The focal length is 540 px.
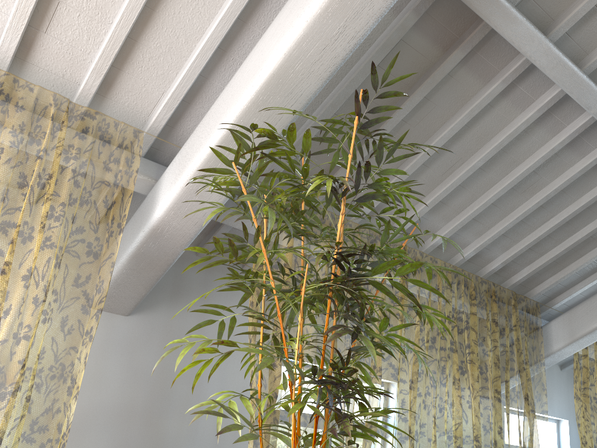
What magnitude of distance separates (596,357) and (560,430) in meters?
9.51

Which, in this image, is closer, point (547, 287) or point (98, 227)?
point (547, 287)

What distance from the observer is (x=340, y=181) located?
394 centimetres

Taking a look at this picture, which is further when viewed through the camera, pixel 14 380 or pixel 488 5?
pixel 14 380

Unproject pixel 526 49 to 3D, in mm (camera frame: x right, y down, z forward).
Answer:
(1293, -990, 3036)

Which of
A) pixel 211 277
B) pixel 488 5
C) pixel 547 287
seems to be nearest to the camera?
pixel 488 5

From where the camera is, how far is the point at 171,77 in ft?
10.1

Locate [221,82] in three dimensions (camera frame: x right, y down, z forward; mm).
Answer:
(-454, -834, 3168)

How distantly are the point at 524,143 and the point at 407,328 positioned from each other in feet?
18.5

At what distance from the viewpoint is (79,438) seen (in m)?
3.40

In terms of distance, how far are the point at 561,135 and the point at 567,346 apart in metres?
2.50

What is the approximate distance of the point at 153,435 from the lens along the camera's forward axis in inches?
145

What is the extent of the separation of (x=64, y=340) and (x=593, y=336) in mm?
7677

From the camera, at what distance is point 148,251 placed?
3.29 meters

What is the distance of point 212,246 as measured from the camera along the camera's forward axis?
13.6 feet

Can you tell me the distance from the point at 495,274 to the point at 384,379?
150 inches

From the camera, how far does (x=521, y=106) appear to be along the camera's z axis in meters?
3.69

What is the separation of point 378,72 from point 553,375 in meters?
5.58

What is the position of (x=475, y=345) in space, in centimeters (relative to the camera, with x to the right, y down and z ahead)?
(424, 292, 1283)

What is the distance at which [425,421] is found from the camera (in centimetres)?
804

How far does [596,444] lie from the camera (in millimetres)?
10537

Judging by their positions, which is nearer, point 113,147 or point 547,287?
point 547,287

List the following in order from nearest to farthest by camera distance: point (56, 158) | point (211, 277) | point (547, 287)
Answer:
point (211, 277) → point (547, 287) → point (56, 158)
